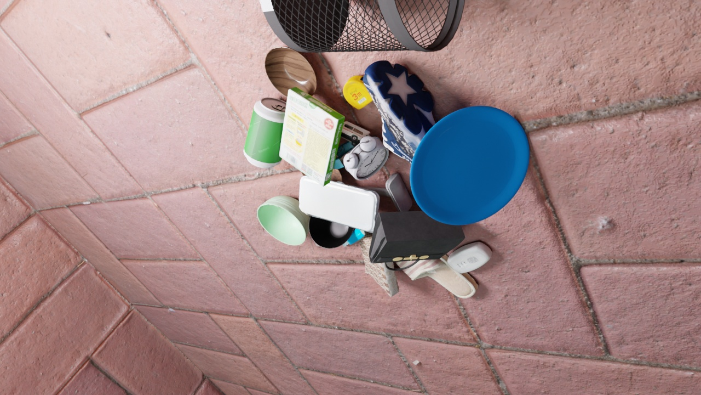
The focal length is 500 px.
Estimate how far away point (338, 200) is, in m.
1.107
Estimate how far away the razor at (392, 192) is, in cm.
113.1
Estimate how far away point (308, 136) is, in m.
1.016
